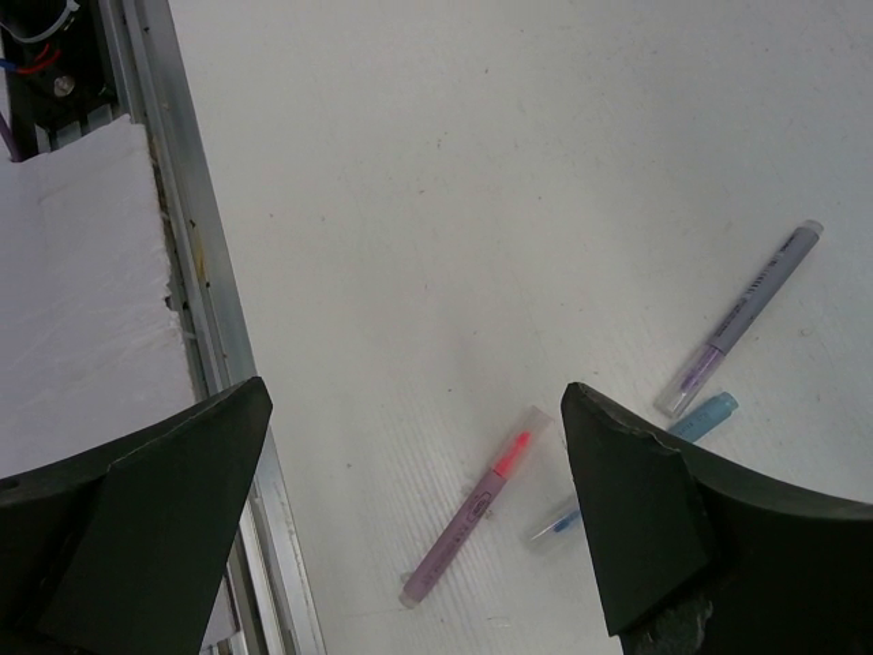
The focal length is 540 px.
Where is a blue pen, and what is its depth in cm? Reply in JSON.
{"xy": [716, 410], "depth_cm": 25.3}
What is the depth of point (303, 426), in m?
0.311
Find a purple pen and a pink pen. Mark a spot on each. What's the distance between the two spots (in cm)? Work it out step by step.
Purple pen: at (677, 396), depth ≈ 26.2 cm
Pink pen: at (535, 423), depth ≈ 27.9 cm
Offset across the image ≈ 6.9 cm
Depth offset = 27.9 - 26.2 = 1.7 cm
Distance = sqrt(offset across the image^2 + depth offset^2) = sqrt(6.9^2 + 1.7^2) = 7.1 cm
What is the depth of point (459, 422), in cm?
29.0
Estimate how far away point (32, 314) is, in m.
0.382
